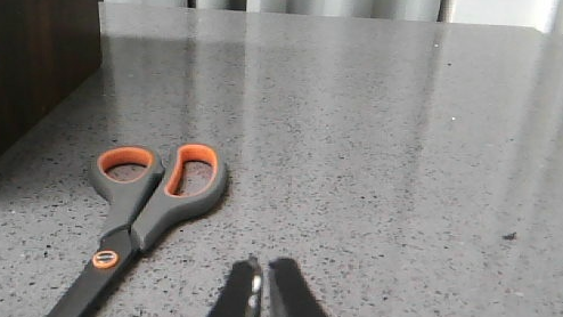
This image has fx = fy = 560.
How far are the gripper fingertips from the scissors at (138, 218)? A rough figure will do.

0.17 m.

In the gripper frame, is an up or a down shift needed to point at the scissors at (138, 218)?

Down.

